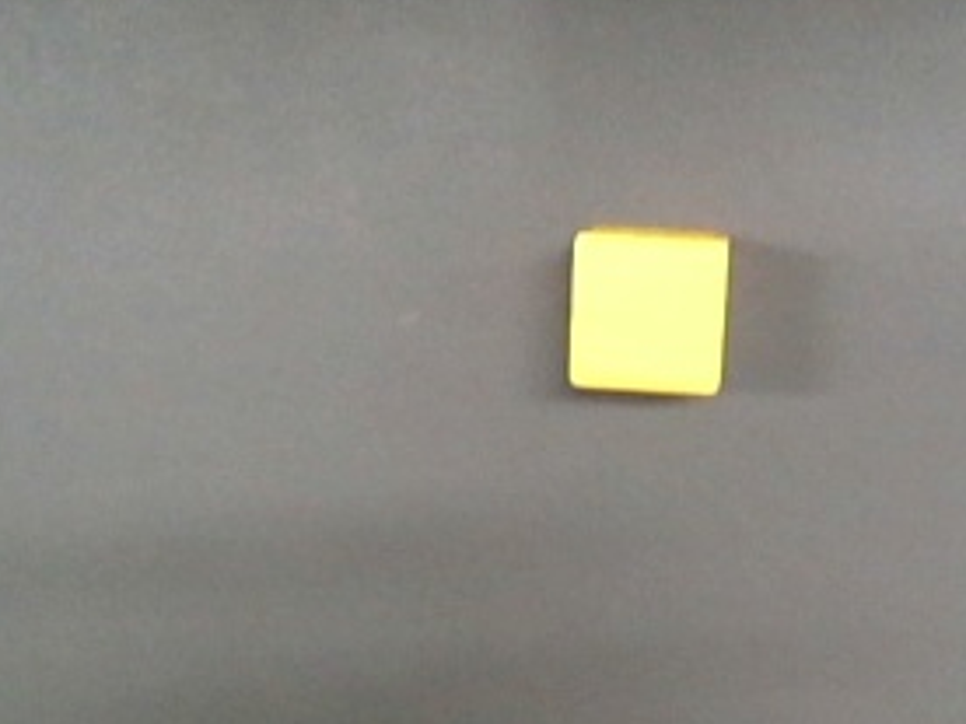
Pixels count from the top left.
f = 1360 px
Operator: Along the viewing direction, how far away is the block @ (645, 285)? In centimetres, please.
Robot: 43.8 centimetres.
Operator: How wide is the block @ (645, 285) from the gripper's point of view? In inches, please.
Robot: 2.0 inches.
